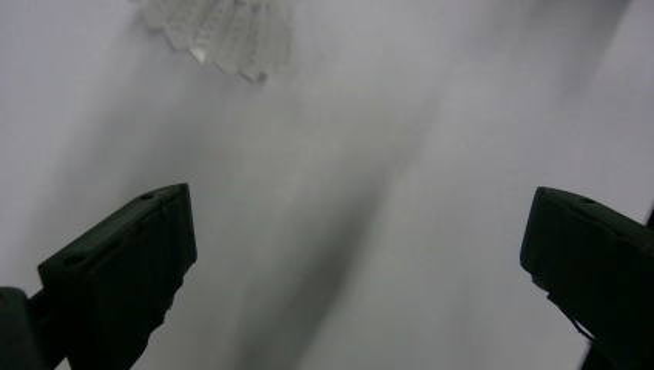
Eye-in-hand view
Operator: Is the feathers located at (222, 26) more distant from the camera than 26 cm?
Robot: no
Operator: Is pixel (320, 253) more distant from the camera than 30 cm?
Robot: no
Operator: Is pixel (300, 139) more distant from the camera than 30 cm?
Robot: no
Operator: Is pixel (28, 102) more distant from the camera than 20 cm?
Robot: no
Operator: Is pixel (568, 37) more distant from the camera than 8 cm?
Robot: yes
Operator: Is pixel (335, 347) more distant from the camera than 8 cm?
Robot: yes
